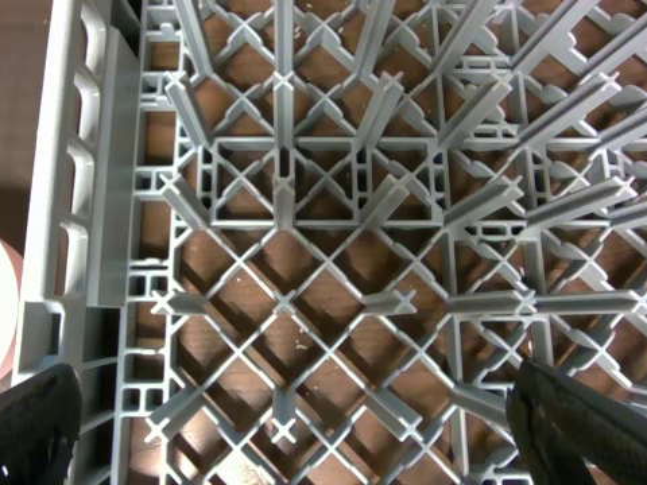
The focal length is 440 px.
What's the distance from my viewpoint to the grey rack at (291, 270)? About 11.1 inches
How far would I have to move to get from the point at (453, 283) to the grey rack at (291, 270) in a straight line? About 4.0 inches
Estimate how far the point at (592, 275) lies from the point at (636, 299) in the physical scene. About 3.4 inches
What depth would a depth sensor at the camera report for the point at (453, 283)? About 10.9 inches
What depth does the camera see the point at (24, 72) at? About 11.3 inches
Which sits closer to the camera, the point at (219, 268) or the point at (636, 299), in this frame? The point at (636, 299)
For this image, is the point at (177, 249) less than 17 inches away from the camera? Yes
